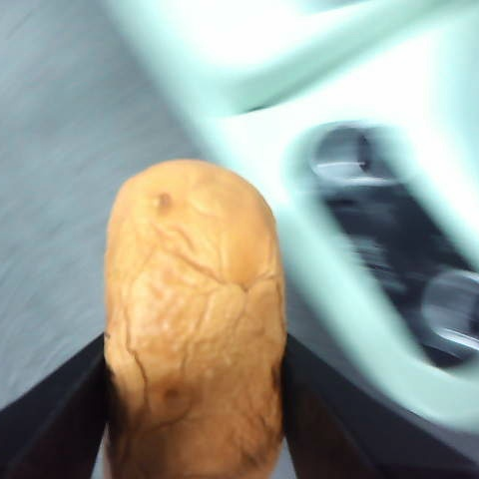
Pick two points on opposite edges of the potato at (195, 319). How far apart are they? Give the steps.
True span ≈ 4.2 cm
Edge pixels: (107, 319), (284, 319)
Span in pixels = 284 - 107 = 177 px
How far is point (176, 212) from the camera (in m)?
0.106
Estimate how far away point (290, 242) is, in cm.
21.1
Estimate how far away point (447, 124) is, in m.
0.220
